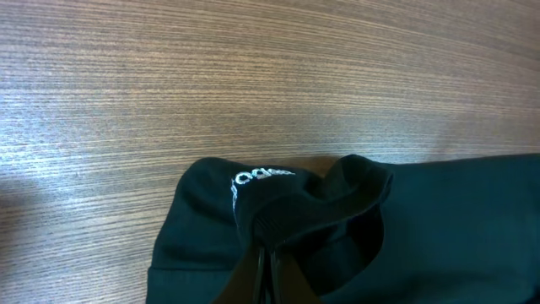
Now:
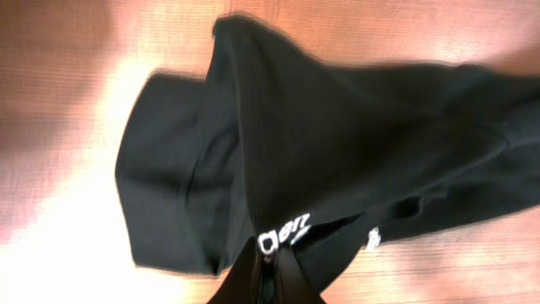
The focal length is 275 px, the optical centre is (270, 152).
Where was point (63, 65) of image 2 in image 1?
out of view
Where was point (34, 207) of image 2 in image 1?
out of view
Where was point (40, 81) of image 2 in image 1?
out of view
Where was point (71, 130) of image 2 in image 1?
out of view
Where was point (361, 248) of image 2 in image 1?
out of view
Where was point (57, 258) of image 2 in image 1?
out of view
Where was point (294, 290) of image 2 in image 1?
on the gripper
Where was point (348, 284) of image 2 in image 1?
out of view
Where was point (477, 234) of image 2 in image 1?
out of view
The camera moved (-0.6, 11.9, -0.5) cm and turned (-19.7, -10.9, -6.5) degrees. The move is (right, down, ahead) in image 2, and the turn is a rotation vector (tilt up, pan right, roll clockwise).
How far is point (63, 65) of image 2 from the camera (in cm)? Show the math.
Match in image 1: out of view, so can't triangulate
Depth by eye ≈ 20.1 cm
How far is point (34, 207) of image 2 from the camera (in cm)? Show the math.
Match in image 1: out of view, so can't triangulate
Depth by eye ≈ 22.6 cm
